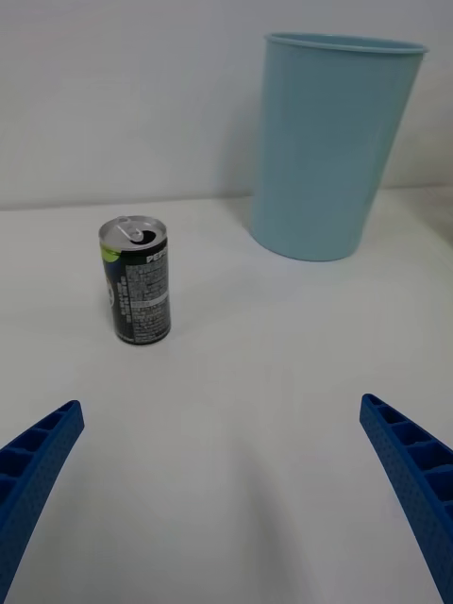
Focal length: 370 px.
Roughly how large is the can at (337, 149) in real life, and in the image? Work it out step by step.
Actual span: about 26.7 cm
Edge pixels: (328, 260), (347, 36)
Apparent span = sqrt((347 - 328)^2 + (260 - 36)^2) = 225 px
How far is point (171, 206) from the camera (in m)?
0.566
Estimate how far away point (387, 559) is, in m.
0.206
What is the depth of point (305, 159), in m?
0.392
